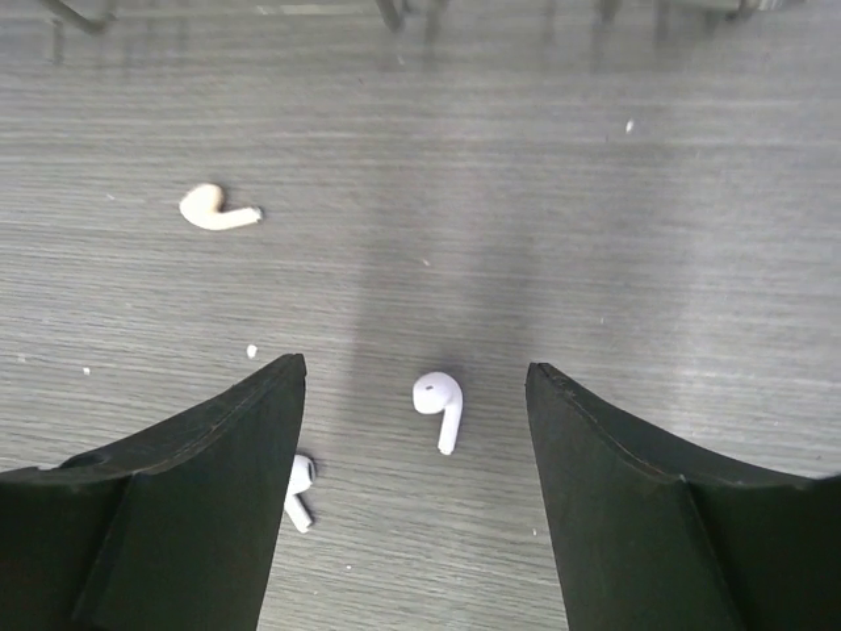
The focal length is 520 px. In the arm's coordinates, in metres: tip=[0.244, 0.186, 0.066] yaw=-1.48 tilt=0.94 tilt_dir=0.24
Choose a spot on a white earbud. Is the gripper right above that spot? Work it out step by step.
White earbud: pixel (436, 393)
Where the gripper would land: (438, 368)
Error right in the image ~ 0.000 m
Error up in the image ~ -0.009 m
Image right, in the arm's axes = (cos(yaw), sin(yaw)) = (cos(-1.48), sin(-1.48)) = (0.091, -0.996)
Image up, in the arm's axes = (-sin(yaw), cos(yaw)) = (0.996, 0.091)
Move = error right * image right + error up * image up = 0.000 * (0.091, -0.996) + (-0.009) * (0.996, 0.091) = (-0.009, -0.001) m
New position = tip + move = (0.244, 0.186) + (-0.009, -0.001) = (0.235, 0.185) m
Distance to move = sqrt((-0.009)**2 + (-0.001)**2) = 0.009 m
Lined up (within 0.02 m)? 0.009 < 0.02, so yes
